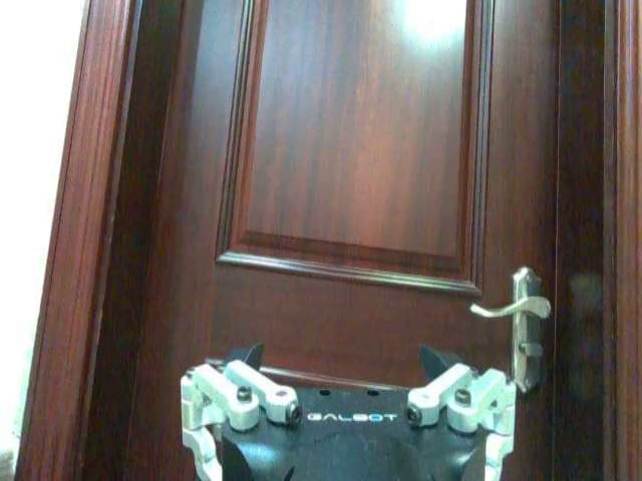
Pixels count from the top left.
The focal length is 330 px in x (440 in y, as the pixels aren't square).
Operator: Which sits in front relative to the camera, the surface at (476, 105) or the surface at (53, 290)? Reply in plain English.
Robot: Looking at the surface at (476, 105) and the surface at (53, 290), what sits nearer the lens is the surface at (53, 290).
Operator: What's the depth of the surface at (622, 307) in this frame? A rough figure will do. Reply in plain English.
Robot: The camera is separated from the surface at (622, 307) by 17 inches.
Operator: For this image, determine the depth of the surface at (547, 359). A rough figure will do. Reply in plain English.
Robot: The estimated depth of the surface at (547, 359) from the camera is 20 inches.
